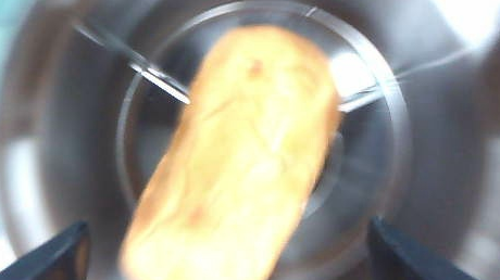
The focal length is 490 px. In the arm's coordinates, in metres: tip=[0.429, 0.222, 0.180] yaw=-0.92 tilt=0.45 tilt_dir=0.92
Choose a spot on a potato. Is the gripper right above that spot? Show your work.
Potato: at (217, 213)
Where the gripper would land: (238, 225)
Gap right in the image ≈ -0.006 m
Gap up in the image ≈ 0.003 m
Image right, in the arm's axes = (cos(yaw), sin(yaw)) = (cos(-0.92), sin(-0.92)) = (0.606, -0.796)
Image up, in the arm's axes = (-sin(yaw), cos(yaw)) = (0.796, 0.606)
Move = gap right × image right + gap up × image up = -0.006 × (0.606, -0.796) + 0.003 × (0.796, 0.606) = (-0.001, 0.007) m
Target = tip + move = (0.429, 0.222) + (-0.001, 0.007) = (0.428, 0.229) m
Distance to move = √((-0.001)² + 0.007²) = 0.007 m
Lined up (within 0.02 m)? 0.007 < 0.02, so yes
